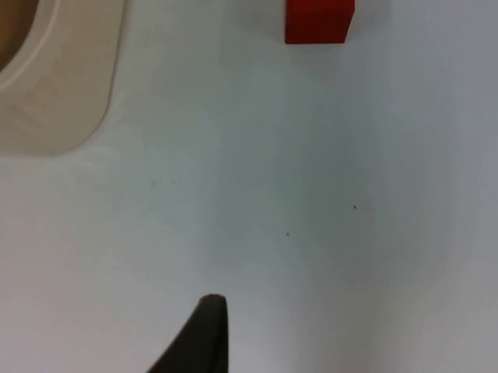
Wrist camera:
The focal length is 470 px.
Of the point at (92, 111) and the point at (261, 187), the point at (92, 111) is higher.
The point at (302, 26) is 3.1 centimetres above the table.
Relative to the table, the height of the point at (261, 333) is 0.0 centimetres.
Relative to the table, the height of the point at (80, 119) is 3.7 centimetres.
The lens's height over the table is 37.1 centimetres.
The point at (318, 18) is 4.4 centimetres above the table.
